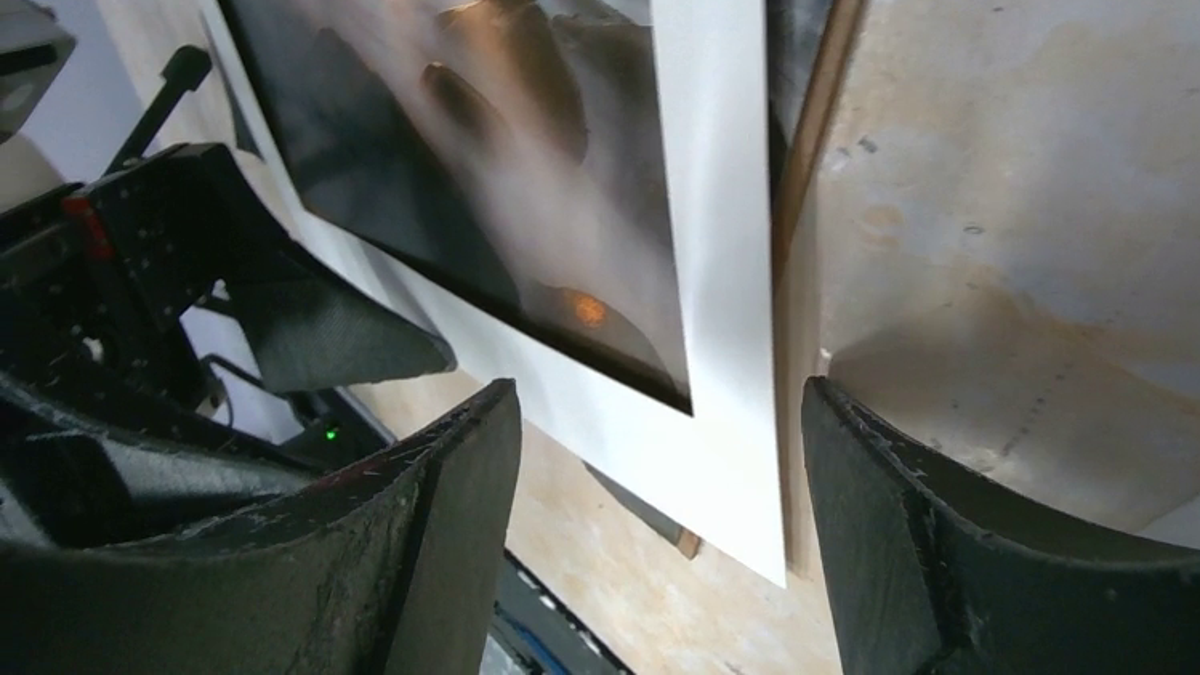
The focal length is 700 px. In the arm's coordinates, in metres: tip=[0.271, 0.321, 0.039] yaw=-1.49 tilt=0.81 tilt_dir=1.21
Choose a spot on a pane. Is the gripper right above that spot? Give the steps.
Pane: pixel (441, 26)
Where the gripper would land: (723, 348)
Gap right in the picture ≈ -0.095 m
Gap up in the picture ≈ 0.060 m
Picture right, in the arm's axes = (cos(yaw), sin(yaw)) = (cos(-1.49), sin(-1.49)) = (0.081, -0.997)
Picture up, in the arm's axes = (-sin(yaw), cos(yaw)) = (0.997, 0.081)
Move = gap right · picture right + gap up · picture up = -0.095 · (0.081, -0.997) + 0.060 · (0.997, 0.081) = (0.052, 0.100) m
New position = tip + move = (0.271, 0.321) + (0.052, 0.100) = (0.323, 0.421) m
Distance to move = √(0.052² + 0.100²) = 0.113 m
Lined up (within 0.02 m)? 0.113 ≥ 0.02, so no
